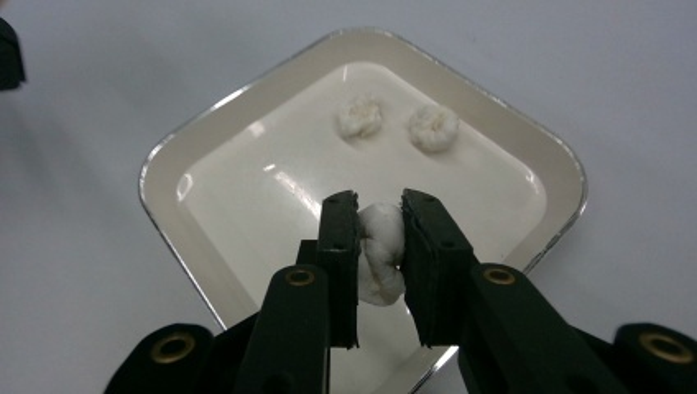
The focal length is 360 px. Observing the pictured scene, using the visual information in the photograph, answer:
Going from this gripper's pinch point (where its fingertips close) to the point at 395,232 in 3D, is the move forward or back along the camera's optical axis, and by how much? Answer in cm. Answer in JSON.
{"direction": "back", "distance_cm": 2.1}

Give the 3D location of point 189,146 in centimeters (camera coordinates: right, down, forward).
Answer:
(-7.8, -2.4, 17.5)

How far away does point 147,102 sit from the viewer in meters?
0.209

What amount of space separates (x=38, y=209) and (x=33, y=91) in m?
0.096

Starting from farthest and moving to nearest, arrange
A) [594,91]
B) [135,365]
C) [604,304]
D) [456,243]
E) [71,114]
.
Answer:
[71,114] > [594,91] > [604,304] > [456,243] > [135,365]

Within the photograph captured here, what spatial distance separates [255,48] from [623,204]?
0.705ft

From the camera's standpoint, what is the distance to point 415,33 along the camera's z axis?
8.63 inches

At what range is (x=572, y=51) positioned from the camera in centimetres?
20.1

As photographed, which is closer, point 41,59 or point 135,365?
point 135,365

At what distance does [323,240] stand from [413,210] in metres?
0.026

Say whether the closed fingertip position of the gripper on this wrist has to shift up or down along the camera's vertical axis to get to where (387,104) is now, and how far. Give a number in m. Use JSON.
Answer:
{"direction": "up", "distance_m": 0.055}

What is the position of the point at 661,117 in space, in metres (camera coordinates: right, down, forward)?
(0.153, -0.039, 0.173)

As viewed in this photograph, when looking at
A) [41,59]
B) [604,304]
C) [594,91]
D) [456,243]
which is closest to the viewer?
[456,243]

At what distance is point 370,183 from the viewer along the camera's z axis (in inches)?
6.51

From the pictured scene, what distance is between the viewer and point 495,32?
0.214 m

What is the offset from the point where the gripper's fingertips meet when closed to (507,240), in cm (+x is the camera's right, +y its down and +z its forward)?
(5.6, 1.1, 3.3)

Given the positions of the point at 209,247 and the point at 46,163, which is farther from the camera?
the point at 46,163

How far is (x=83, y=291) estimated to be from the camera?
15.3cm

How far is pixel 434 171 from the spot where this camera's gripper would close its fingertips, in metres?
0.064

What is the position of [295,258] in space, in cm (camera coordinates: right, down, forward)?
(-2.2, 2.6, 15.1)

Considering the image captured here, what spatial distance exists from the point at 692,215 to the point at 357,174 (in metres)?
0.142

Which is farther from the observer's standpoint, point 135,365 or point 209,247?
point 209,247

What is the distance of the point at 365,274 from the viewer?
3.53 inches

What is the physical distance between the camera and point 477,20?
0.723ft

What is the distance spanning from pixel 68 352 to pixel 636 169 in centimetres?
25.4

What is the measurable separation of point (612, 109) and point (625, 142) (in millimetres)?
21

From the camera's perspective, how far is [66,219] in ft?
0.566
